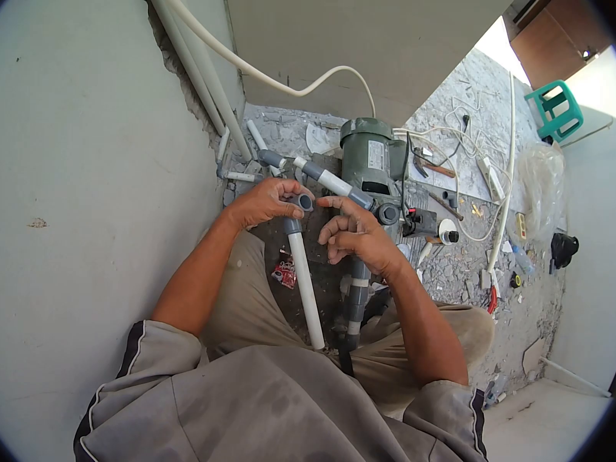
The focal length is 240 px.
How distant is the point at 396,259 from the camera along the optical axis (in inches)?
13.43

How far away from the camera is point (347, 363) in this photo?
0.445 meters

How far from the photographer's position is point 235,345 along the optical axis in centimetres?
44.6

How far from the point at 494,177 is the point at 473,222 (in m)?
0.239

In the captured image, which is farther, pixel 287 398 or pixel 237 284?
pixel 237 284

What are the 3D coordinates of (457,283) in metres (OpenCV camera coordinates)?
(0.607, 0.217, 0.807)

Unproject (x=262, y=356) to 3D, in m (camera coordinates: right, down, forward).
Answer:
(-0.068, 0.195, 0.325)

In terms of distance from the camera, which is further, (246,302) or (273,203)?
(246,302)

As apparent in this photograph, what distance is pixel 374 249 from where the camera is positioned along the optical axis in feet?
1.110

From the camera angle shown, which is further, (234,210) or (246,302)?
(246,302)

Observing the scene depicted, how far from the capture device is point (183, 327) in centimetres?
30.4

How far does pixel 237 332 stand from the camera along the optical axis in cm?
45.8

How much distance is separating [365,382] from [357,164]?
0.502m

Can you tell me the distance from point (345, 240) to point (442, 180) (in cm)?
73.1

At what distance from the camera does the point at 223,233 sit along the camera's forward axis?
0.379 m

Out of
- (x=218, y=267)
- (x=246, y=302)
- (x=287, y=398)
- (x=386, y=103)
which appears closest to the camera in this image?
(x=287, y=398)

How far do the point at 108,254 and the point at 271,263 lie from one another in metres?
0.556

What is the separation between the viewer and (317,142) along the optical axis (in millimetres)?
789

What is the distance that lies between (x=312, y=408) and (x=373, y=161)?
535 mm

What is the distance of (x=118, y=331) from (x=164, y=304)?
0.301 ft

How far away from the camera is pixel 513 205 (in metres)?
0.850

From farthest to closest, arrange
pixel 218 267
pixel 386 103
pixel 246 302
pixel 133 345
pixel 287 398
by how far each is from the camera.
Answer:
pixel 386 103 → pixel 246 302 → pixel 218 267 → pixel 133 345 → pixel 287 398

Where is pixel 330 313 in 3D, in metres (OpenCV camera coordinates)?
(0.078, 0.277, 0.761)
